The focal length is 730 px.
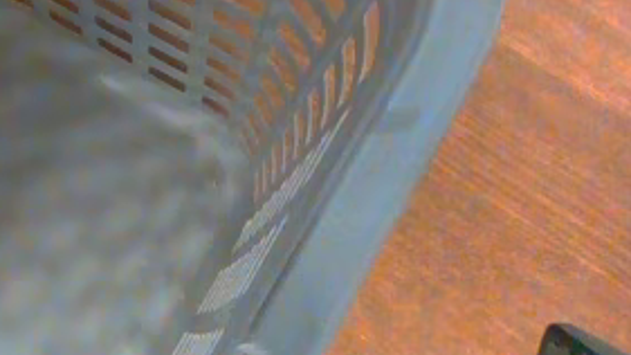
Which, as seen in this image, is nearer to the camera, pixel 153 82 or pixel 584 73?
pixel 153 82

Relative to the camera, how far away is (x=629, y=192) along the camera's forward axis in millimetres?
491

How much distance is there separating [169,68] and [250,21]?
4.08 inches

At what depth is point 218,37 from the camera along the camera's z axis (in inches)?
13.80

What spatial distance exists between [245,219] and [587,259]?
20.8 centimetres

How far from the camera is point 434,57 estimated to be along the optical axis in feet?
0.594

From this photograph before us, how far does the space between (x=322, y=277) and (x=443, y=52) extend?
62 millimetres

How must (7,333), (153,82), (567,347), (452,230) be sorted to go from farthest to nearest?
1. (452,230)
2. (153,82)
3. (7,333)
4. (567,347)

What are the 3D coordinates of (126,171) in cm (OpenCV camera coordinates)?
(-11.1, -0.3, 42.0)

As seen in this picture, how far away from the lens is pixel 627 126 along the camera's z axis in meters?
0.503

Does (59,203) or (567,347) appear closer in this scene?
(567,347)

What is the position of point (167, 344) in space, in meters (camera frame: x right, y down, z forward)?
(-0.082, 0.091, 0.399)

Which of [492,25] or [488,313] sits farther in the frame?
[488,313]

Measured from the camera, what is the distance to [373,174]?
170mm

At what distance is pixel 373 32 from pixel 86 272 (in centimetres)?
23.6

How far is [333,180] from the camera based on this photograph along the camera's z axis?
0.170m

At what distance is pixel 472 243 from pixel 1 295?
279 millimetres

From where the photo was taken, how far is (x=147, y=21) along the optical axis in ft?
1.220

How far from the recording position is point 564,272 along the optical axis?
471mm

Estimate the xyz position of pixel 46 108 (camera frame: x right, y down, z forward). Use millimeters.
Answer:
(-164, -41, 423)

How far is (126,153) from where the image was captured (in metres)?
0.423

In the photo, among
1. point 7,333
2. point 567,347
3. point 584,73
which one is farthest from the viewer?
point 584,73

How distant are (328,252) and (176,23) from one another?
9.05 inches
